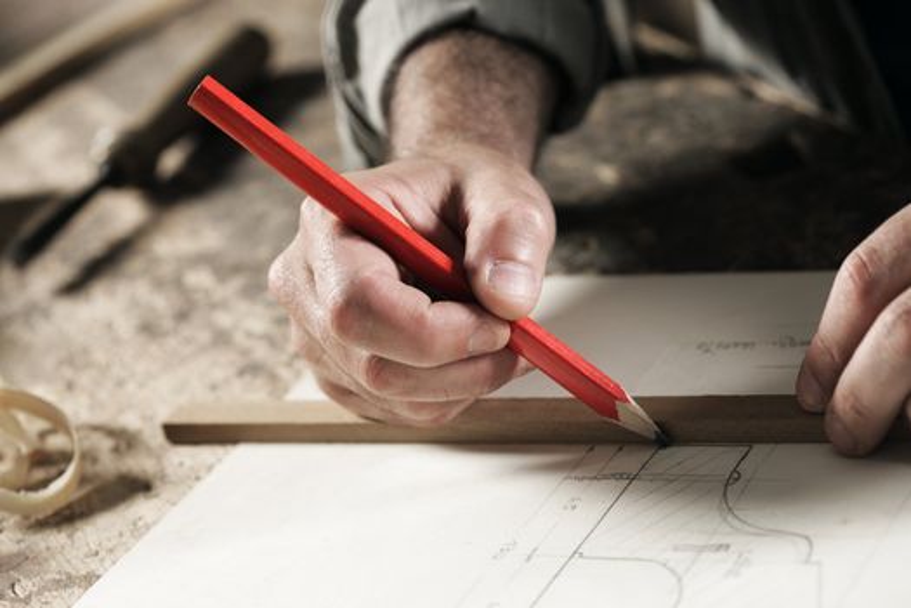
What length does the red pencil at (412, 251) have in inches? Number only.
6.4
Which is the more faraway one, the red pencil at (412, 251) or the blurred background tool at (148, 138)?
blurred background tool
